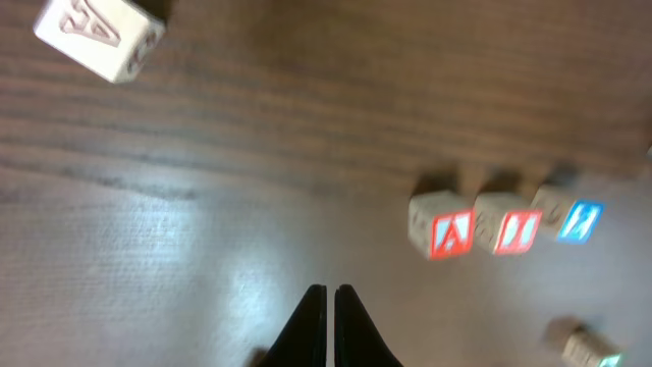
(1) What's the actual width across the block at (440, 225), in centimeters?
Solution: 4.1 cm.
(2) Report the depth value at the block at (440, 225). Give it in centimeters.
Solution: 20.1 cm.
